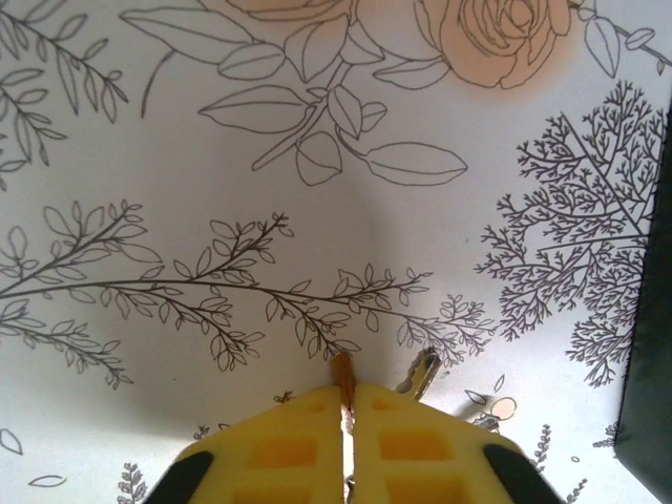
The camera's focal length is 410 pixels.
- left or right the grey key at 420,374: Right.
